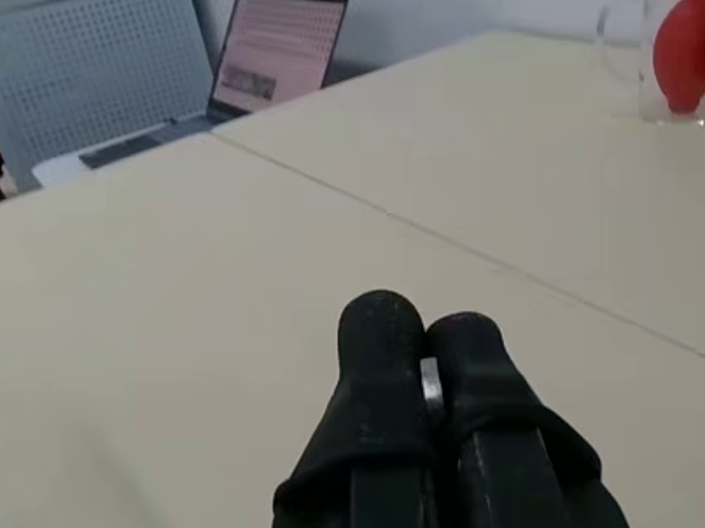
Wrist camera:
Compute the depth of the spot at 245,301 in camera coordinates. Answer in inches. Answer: I'd estimate 15.3in.
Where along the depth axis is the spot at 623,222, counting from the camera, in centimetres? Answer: The depth is 40.2cm.
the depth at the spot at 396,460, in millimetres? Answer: 66mm or so.
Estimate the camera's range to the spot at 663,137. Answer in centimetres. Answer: 50.0cm, roughly.
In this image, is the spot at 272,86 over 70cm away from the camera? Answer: Yes.
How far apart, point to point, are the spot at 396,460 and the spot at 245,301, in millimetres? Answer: Just about 329mm.
